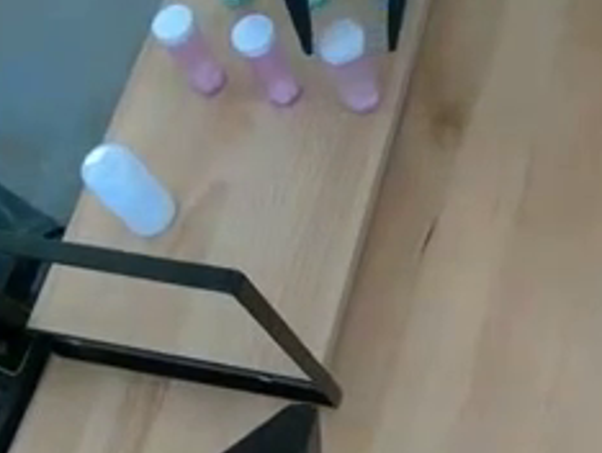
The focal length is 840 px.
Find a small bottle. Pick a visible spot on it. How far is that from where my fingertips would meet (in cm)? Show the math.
Where the fingertips would meet: pixel (492, 446), depth ≈ 10.9 cm
Small bottle: pixel (255, 47), depth ≈ 49.3 cm
Ahead = object depth − fingertip depth = 49.3 − 10.9 = 38.4 cm
Right of the fingertips ≈ -10.3 cm
Down from the fingertips ≈ -17.1 cm
Total distance = √(ahead² + right² + down²) = √(38.4² + (-10.3)² + (-17.1)²) = 43.3 cm
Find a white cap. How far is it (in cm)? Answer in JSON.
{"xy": [343, 47], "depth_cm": 48.2}
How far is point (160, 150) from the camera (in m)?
0.55
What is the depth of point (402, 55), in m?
0.55
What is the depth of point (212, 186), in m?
0.54
